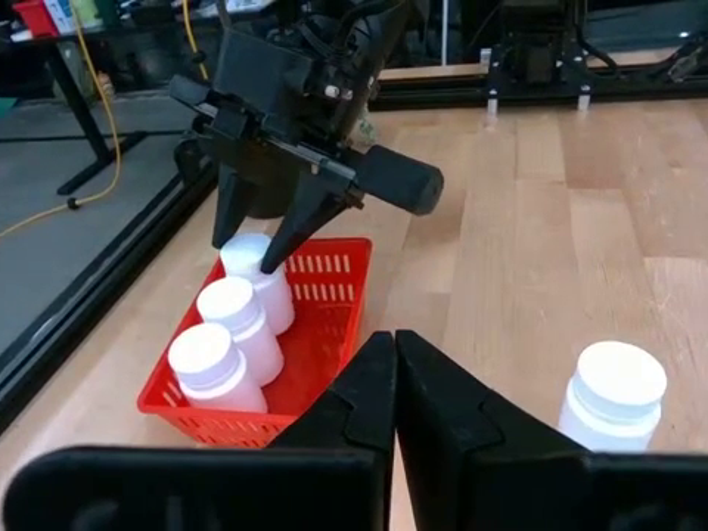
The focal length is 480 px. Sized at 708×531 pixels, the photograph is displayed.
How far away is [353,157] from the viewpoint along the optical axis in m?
0.29

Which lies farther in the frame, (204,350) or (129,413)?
(129,413)

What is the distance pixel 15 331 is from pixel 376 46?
192.1 centimetres

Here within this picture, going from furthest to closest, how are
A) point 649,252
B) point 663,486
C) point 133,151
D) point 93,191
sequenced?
point 133,151 > point 93,191 > point 649,252 > point 663,486

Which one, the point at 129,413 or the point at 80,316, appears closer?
the point at 129,413

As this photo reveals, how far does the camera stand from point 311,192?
29.4 cm

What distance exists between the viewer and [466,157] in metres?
0.54

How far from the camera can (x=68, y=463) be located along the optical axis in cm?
3.5

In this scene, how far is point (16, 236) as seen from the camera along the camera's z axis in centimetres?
223.0

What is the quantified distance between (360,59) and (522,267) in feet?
0.67

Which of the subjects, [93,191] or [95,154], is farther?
[95,154]

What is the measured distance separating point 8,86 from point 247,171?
14.784 ft

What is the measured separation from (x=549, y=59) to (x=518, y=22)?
0.06 m

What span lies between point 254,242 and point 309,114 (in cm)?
10.2

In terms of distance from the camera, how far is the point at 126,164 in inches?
106.76

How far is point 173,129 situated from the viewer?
9.924 feet

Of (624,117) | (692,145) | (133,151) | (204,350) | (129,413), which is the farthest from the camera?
(133,151)

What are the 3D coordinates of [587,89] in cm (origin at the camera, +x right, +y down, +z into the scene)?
(28.2, -21.3, 58.5)

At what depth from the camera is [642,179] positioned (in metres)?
0.46

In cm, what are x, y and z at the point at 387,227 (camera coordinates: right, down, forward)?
(3.1, -3.5, 45.0)

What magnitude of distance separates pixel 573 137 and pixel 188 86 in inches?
16.51

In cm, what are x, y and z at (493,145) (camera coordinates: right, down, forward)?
(15.8, -13.7, 54.8)

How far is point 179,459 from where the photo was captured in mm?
35
